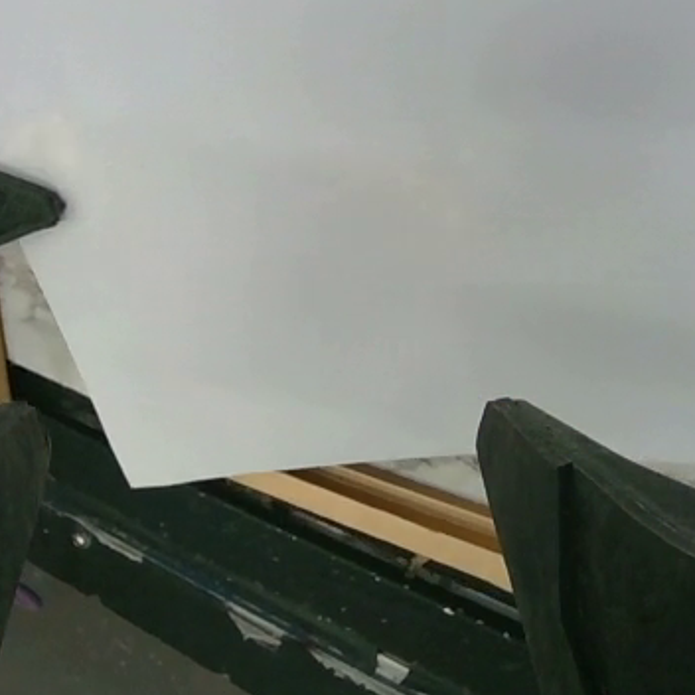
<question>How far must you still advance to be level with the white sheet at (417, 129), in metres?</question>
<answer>0.125 metres.</answer>
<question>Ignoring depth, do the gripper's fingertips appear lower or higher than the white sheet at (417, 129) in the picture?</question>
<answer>Lower.</answer>
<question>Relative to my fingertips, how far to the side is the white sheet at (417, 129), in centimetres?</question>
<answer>Right: 4.7 centimetres.</answer>
